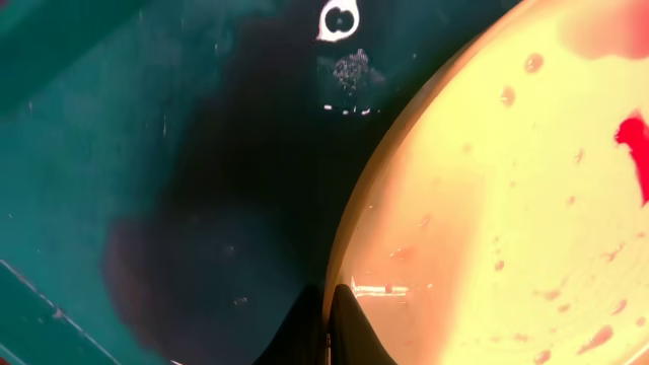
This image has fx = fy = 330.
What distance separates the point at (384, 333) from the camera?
11.2 centimeters
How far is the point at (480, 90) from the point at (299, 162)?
6.3 centimeters
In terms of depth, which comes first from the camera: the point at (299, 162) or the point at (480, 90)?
the point at (480, 90)
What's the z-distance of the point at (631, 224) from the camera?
12.3 centimeters
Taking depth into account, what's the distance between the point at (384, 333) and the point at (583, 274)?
8.2 centimeters
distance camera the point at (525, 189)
11.0 centimeters
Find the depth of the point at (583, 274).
12.5 centimeters
